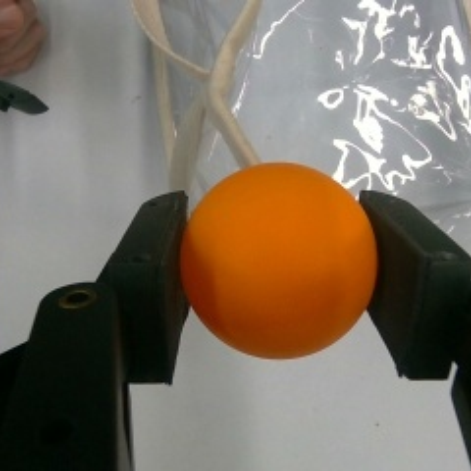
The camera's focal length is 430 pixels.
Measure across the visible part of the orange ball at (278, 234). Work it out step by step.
Physical size ≈ 4.4 cm
Edges: (278, 163), (278, 358)
Size in the image = 358 − 163 = 195 px
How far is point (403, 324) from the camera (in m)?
0.082
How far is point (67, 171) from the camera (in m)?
0.342
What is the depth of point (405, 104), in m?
0.325
